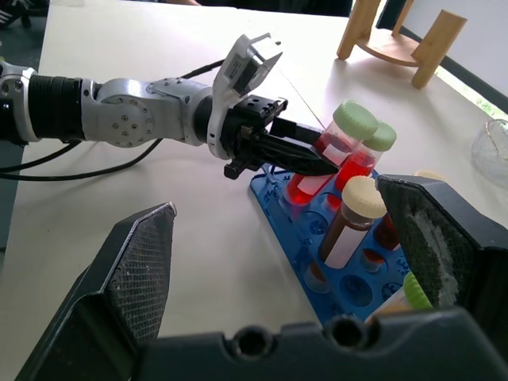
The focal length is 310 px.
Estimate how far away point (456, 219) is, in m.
0.07
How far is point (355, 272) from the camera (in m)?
0.27
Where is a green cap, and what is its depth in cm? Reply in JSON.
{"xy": [353, 119], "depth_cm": 24.4}
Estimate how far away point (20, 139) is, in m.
0.27
